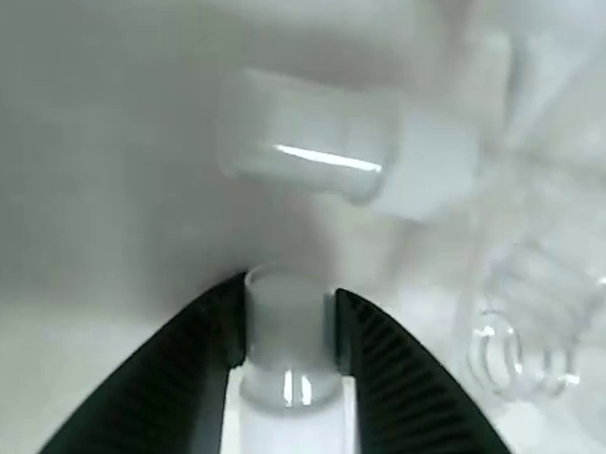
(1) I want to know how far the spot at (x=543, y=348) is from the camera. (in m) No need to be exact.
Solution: 0.16 meters.
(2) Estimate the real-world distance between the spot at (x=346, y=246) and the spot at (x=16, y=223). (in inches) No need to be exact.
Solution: 3 inches.
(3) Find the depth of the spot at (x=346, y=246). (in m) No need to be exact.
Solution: 0.14 meters.
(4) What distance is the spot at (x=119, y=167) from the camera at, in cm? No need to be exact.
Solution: 12 centimeters.
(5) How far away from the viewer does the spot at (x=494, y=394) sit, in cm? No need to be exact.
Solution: 16 centimeters.
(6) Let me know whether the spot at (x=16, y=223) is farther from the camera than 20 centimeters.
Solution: No.
